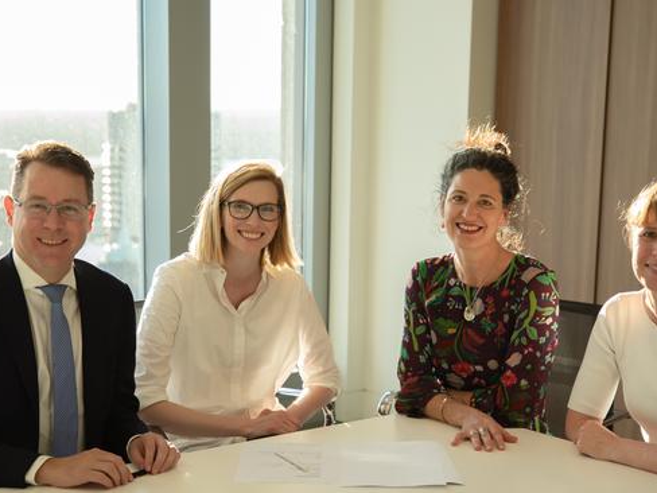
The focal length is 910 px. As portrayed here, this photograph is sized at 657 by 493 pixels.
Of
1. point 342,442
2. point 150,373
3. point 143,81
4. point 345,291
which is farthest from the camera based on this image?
point 345,291

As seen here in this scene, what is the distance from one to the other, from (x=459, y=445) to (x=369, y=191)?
257cm

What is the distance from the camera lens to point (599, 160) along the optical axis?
3.71m

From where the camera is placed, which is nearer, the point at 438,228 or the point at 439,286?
the point at 439,286

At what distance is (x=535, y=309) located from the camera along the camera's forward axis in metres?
2.39

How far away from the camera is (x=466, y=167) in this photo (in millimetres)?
2551

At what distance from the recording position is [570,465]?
1960 millimetres

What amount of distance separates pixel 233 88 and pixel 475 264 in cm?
201

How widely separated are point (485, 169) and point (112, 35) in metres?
1.83

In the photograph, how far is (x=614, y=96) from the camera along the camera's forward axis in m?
3.66

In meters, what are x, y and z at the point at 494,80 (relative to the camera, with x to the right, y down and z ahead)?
(0.76, -0.76, 4.16)

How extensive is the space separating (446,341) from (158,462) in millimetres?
914

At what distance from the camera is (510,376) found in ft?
7.76

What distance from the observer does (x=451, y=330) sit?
247cm

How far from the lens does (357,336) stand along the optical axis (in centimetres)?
462

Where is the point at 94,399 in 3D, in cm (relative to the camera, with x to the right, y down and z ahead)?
(-54, 36, 214)

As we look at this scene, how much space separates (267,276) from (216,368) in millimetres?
306

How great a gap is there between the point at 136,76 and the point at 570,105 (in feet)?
5.97

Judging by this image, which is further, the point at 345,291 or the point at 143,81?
the point at 345,291

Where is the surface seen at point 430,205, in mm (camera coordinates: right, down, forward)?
(480, -194, 4281)

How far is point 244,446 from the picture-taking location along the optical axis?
80.1 inches

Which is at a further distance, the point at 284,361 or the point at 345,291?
the point at 345,291

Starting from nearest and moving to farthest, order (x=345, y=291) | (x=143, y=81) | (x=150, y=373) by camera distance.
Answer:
1. (x=150, y=373)
2. (x=143, y=81)
3. (x=345, y=291)
